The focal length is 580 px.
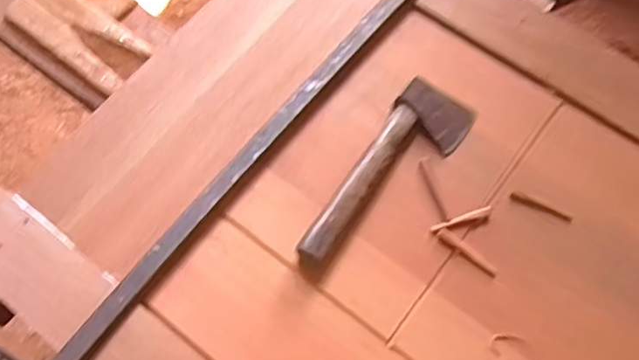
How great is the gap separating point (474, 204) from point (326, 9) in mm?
363

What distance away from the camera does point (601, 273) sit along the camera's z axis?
808 mm

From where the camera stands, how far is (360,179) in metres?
0.769

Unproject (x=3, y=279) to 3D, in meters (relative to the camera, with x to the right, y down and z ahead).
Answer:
(-0.398, 0.124, 0.661)

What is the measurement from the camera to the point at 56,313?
65.4 centimetres

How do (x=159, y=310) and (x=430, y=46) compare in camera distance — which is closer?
(x=159, y=310)

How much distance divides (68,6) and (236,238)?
501 millimetres

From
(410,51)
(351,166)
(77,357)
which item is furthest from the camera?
(410,51)

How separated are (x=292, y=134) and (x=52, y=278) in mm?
375

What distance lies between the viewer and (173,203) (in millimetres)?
750

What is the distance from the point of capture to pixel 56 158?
2.422 feet

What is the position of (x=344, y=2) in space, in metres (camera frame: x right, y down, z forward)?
(0.031, -0.267, 0.921)

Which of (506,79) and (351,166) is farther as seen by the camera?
(506,79)

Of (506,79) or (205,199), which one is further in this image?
(506,79)

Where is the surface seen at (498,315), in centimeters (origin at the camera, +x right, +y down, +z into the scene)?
(21.4, 16.9, 75.1)

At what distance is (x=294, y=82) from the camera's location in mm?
856

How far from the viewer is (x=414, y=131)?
0.838 metres

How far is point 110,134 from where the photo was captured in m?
0.759

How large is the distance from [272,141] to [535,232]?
1.182 ft

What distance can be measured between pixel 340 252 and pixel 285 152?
155 millimetres

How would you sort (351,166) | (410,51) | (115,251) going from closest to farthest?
1. (115,251)
2. (351,166)
3. (410,51)

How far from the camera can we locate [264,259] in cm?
73.7

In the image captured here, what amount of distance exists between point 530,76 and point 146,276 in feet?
2.051
